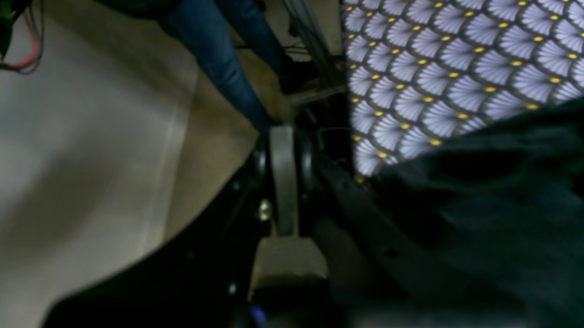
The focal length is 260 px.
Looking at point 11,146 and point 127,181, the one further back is point 127,181.
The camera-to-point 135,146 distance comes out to 137cm.
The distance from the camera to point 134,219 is 133cm.
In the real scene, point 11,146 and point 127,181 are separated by 45cm, point to point.
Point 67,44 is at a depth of 115cm.
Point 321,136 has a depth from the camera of 113cm.
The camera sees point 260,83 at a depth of 142cm.
